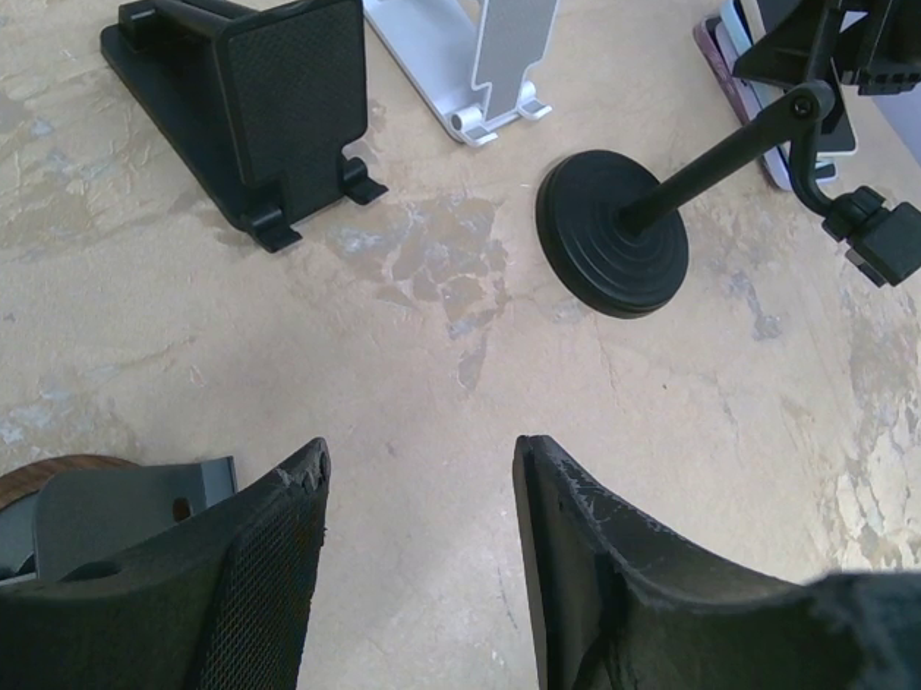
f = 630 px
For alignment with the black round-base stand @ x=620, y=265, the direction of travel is right.
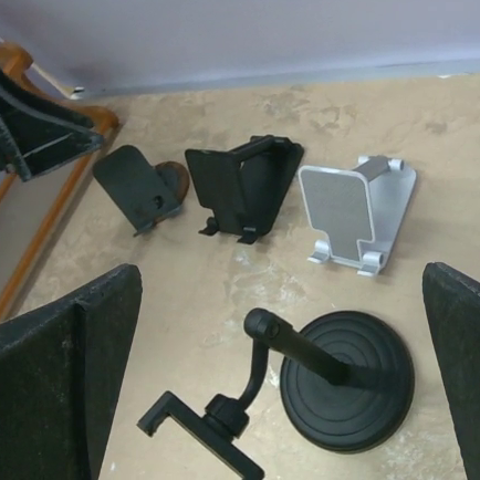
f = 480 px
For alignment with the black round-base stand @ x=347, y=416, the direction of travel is right.
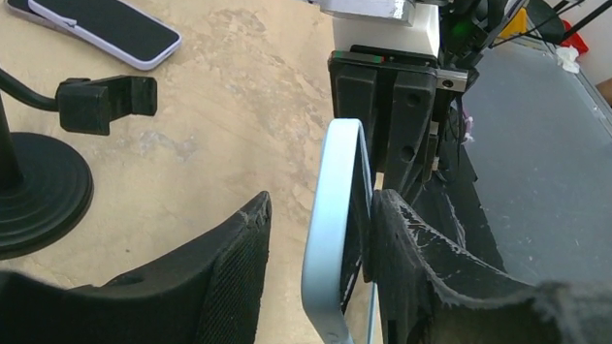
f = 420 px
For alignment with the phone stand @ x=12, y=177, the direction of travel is left.
